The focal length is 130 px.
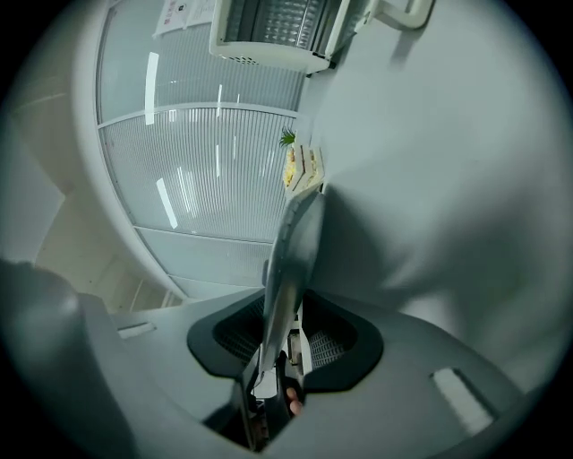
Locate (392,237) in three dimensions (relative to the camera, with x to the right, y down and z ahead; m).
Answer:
(0.084, 0.009, 0.092)

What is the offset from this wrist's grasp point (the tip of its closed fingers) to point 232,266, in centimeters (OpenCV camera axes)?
(-67.0, 44.9, 145.5)

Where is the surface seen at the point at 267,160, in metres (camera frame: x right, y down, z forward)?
(-0.125, -0.405, 0.791)

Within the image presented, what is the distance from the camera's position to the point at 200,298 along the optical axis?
97.25 inches

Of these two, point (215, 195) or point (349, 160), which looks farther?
point (215, 195)

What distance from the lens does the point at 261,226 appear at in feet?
3.781

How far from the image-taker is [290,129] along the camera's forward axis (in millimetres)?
675

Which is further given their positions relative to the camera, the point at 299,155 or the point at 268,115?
the point at 268,115

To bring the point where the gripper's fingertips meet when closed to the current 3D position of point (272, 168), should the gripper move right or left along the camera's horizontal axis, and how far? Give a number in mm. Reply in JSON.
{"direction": "left", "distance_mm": 87}

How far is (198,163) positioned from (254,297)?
988 mm

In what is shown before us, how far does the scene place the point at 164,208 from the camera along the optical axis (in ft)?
3.090

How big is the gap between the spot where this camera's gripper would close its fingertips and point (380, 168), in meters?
0.143

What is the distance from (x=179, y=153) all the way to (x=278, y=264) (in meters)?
1.055

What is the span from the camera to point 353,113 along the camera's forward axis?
147 mm

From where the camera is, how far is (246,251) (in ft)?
4.495

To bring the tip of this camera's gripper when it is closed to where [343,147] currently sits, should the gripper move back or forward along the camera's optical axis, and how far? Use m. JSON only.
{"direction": "forward", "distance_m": 0.069}

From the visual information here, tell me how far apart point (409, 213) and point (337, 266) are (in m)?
0.108

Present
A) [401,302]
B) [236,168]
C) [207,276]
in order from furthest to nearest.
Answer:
[207,276], [236,168], [401,302]

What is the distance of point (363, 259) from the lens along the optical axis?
12.2 centimetres

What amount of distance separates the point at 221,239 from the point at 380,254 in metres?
1.341

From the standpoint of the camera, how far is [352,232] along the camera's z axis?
14.6cm

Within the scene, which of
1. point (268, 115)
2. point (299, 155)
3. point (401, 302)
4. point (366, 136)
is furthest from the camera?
point (268, 115)

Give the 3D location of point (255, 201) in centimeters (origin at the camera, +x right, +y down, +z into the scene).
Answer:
(-23.6, -18.4, 98.4)

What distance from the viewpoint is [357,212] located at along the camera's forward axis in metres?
0.140

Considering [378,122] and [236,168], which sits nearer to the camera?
[378,122]

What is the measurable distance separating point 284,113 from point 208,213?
91.3 cm

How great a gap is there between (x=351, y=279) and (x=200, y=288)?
2.705 meters
